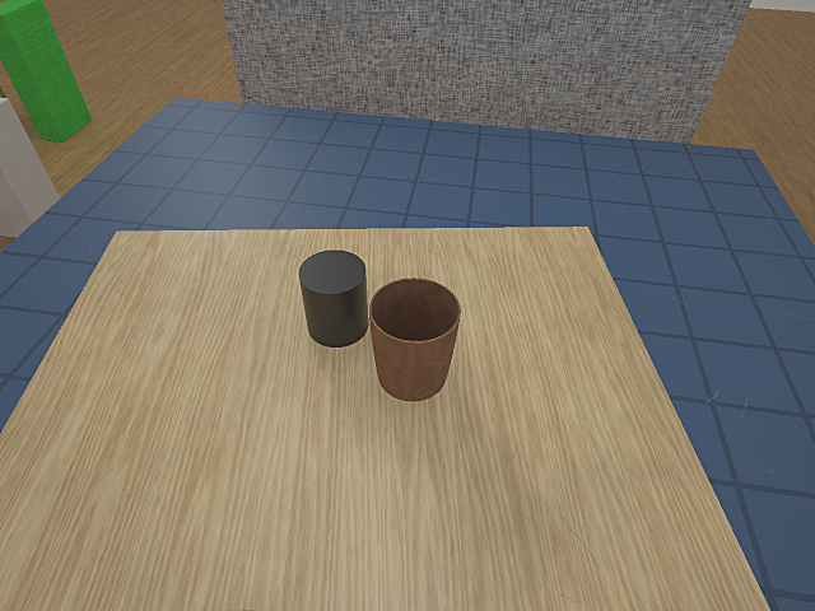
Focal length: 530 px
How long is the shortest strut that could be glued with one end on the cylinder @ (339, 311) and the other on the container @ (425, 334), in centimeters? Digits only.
1.9

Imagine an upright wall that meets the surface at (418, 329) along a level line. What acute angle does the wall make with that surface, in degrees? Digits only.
5

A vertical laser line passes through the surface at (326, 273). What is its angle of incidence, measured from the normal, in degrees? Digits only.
0

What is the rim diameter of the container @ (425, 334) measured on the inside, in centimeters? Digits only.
4.8

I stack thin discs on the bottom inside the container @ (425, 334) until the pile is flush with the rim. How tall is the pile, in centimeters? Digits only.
5.1

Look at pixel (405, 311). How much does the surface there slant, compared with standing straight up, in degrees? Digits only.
3

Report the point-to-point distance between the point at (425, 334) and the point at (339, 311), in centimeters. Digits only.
5.7

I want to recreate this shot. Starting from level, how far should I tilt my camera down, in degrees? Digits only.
45

